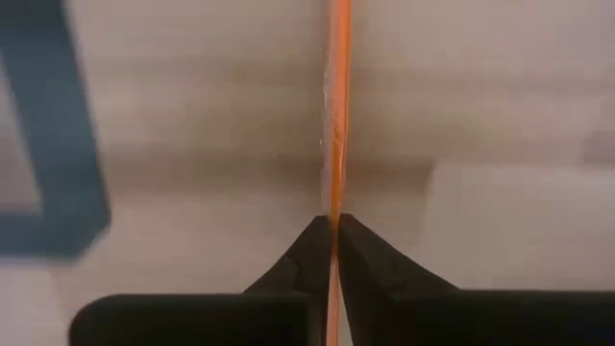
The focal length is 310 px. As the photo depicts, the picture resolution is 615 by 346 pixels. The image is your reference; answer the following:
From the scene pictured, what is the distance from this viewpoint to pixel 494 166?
119mm

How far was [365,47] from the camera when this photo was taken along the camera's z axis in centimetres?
10.6

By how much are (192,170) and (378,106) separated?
7.6 centimetres

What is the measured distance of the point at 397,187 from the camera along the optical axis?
4.86 inches

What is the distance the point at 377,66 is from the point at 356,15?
0.059ft

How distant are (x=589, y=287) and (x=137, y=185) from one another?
198mm

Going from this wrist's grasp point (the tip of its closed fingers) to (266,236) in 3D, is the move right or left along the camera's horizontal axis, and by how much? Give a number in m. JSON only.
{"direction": "left", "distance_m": 0.027}

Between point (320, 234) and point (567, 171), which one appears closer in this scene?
point (320, 234)

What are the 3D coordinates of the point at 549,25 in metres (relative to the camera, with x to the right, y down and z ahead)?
(0.081, -0.049, 0.102)

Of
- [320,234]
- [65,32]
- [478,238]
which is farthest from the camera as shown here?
[478,238]

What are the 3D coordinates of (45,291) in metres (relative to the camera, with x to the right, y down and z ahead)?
(-0.124, 0.056, 0.149)

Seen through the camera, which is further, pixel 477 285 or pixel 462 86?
pixel 477 285

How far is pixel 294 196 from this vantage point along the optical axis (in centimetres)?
12.7

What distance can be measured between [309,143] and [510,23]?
7.8 centimetres

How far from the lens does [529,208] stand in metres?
0.124

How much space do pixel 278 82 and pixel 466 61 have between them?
2.58 inches

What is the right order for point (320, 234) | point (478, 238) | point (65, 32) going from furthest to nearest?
1. point (478, 238)
2. point (65, 32)
3. point (320, 234)

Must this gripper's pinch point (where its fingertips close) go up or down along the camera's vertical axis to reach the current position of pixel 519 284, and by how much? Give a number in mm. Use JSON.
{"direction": "down", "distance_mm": 30}

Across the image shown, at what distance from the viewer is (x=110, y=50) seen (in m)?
0.109

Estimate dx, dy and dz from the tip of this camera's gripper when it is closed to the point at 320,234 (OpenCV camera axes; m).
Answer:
(-0.006, -0.002, -0.024)

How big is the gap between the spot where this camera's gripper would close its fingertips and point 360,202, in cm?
2.2

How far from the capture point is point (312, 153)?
0.394ft

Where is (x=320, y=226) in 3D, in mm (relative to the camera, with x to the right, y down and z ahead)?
(5, 15, 93)

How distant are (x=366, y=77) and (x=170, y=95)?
7.1 centimetres

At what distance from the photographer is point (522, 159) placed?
117 mm

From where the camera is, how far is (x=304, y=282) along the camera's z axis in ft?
0.200

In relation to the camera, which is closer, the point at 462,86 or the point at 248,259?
the point at 462,86
